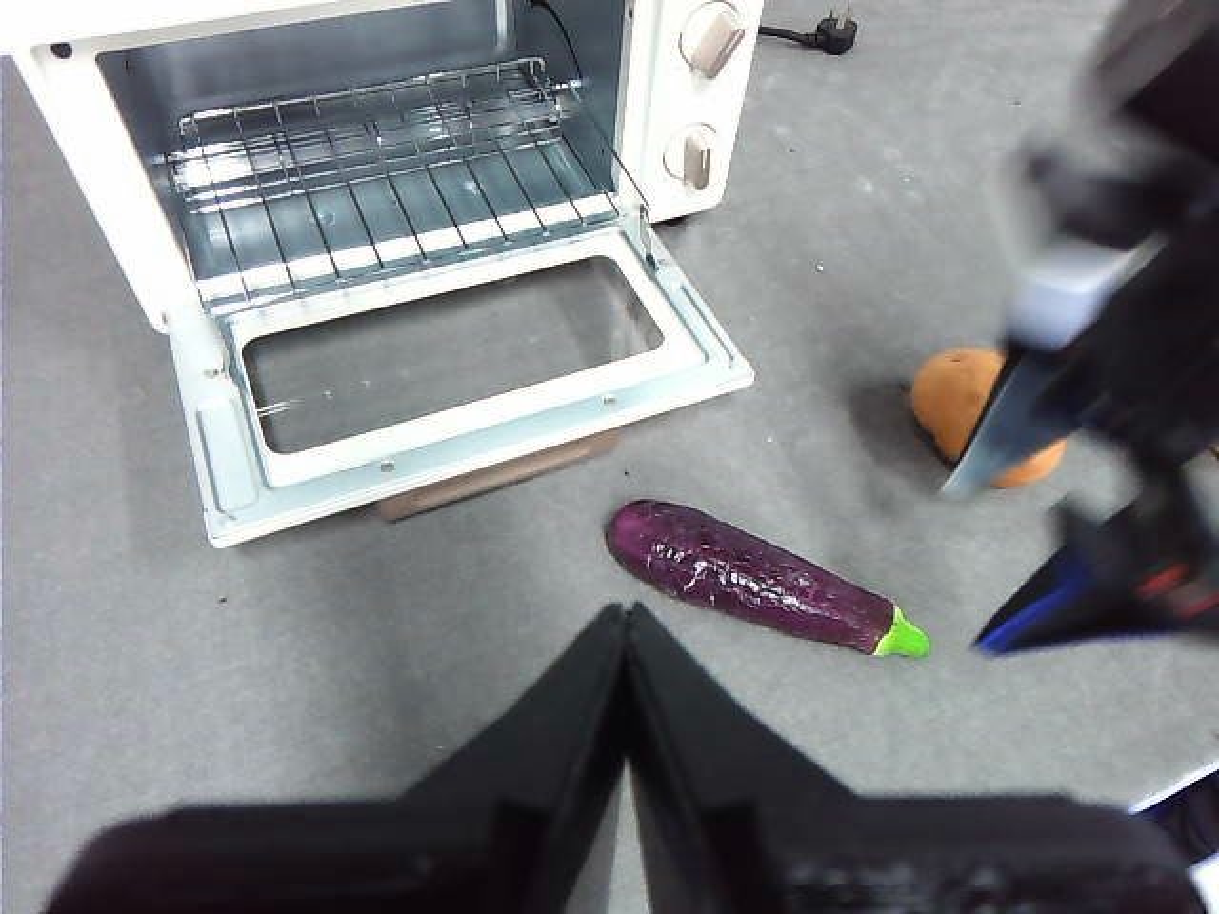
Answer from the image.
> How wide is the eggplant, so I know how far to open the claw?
about 4.1 cm
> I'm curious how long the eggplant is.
about 16.8 cm
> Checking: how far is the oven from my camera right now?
about 49.1 cm
